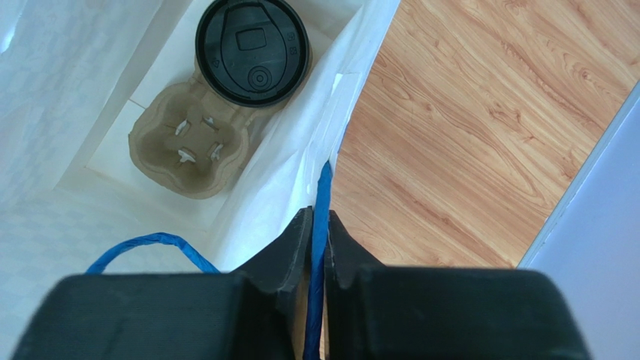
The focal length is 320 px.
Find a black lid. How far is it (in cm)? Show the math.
Position in the image: (252, 40)
Edges: (196, 53), (309, 53)
Size in the image = 309 - 196 = 113 px
Real size ≈ 9.9 cm
Distance = focal length · real size / size in the image = 320 · 9.9 / 113 = 28.0 cm
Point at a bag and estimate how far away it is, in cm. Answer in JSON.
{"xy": [79, 172], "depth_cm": 33.8}
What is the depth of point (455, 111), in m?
0.44
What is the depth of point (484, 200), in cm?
46.6
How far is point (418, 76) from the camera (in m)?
0.42
